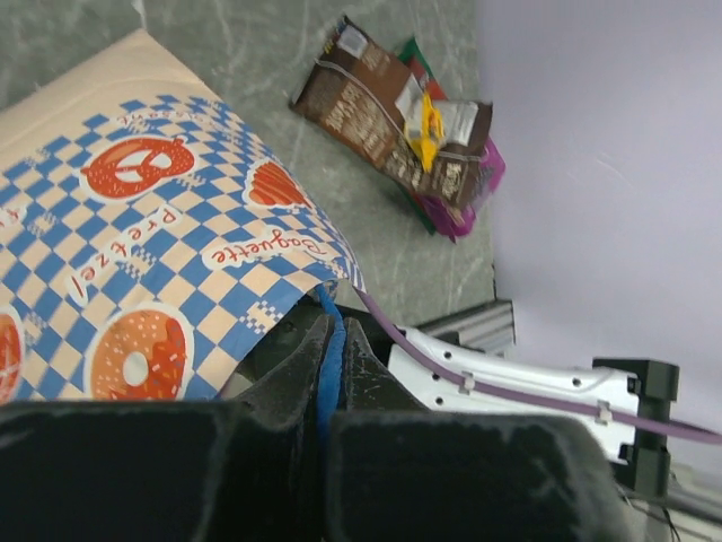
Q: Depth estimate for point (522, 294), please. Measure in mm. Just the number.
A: 890
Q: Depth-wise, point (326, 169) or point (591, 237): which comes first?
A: point (326, 169)
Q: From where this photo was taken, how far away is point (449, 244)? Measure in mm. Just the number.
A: 782
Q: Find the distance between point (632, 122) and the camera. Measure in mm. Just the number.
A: 698
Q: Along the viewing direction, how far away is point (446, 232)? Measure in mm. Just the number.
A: 715
